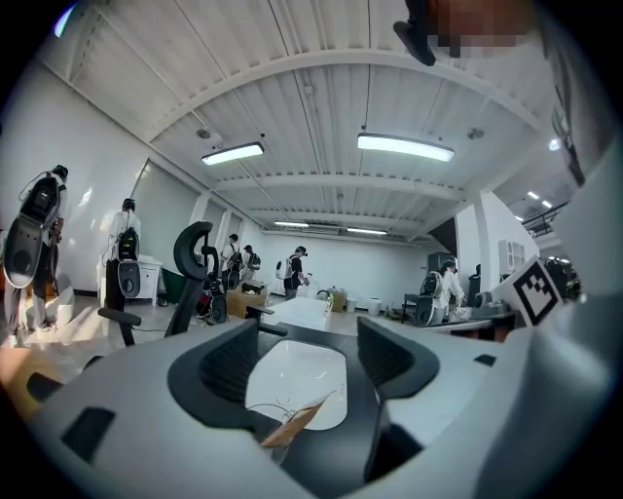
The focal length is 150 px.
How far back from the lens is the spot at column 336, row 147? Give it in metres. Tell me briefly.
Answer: It's about 1.87 m away.
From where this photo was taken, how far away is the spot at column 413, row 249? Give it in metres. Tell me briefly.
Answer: 4.46 m, roughly.
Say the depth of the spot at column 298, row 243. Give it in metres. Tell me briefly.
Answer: I'd estimate 5.03 m.
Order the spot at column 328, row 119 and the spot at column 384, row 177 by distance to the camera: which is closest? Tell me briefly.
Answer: The spot at column 328, row 119, it seems.
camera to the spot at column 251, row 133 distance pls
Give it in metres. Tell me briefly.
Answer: It's roughly 1.71 m from the lens.
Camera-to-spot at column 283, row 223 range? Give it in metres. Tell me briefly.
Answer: Around 4.62 m.
